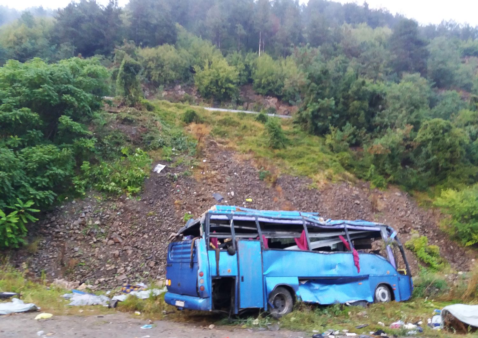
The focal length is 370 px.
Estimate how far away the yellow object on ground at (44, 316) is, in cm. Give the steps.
Edge pixels: (35, 316), (52, 315)
Physical size: about 31.6 cm
Size in the image = sqrt((52 - 35)^2 + (316 - 315)^2) = 17 px
Depth = focal length * physical size / size in the image = 370 * 31.6 / 17 = 687.8 cm
